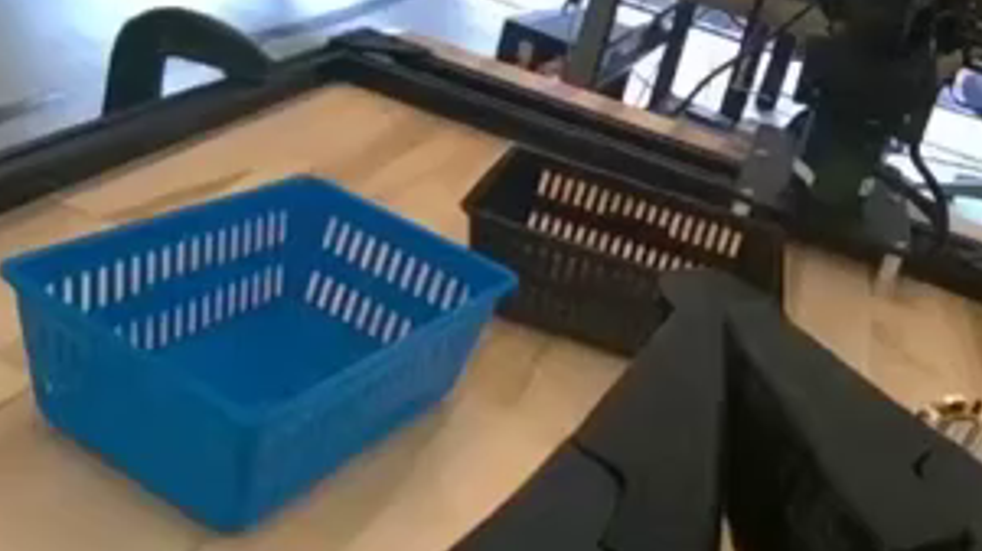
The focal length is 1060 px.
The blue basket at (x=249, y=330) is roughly 16.5 cm across.
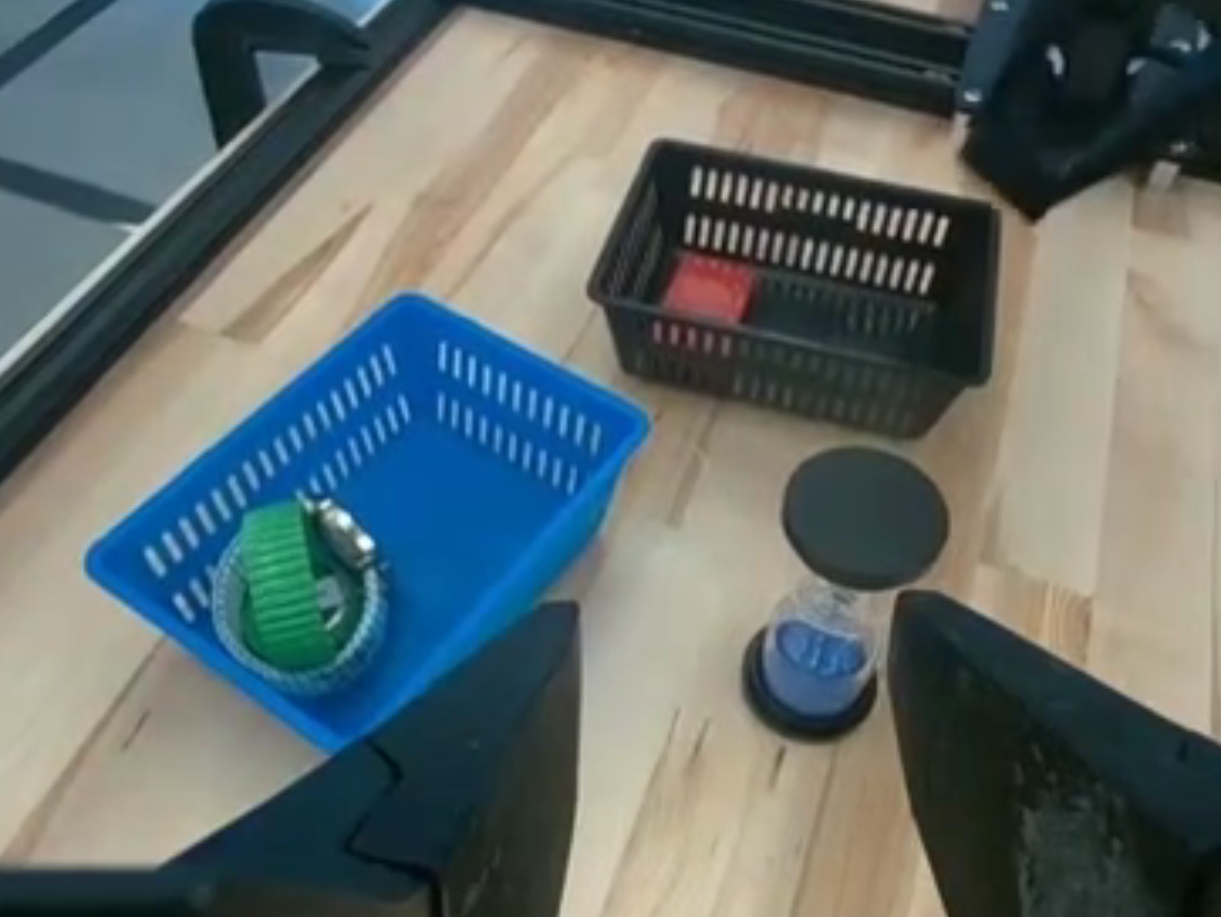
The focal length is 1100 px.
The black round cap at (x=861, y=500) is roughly 4.5 cm across.
